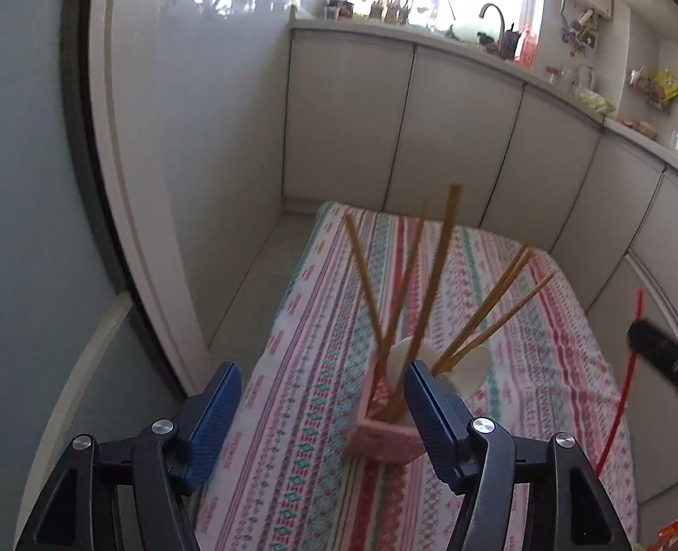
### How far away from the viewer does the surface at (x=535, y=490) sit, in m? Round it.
0.06 meters, roughly.

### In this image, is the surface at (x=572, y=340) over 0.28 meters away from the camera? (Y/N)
Y

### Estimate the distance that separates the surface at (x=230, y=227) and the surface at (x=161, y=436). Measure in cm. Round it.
Roughly 72 centimeters in a straight line.

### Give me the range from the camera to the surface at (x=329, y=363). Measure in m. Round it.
0.35 meters or so.

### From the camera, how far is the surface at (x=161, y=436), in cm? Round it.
Estimated at 6 centimeters.

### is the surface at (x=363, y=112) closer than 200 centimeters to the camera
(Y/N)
Y

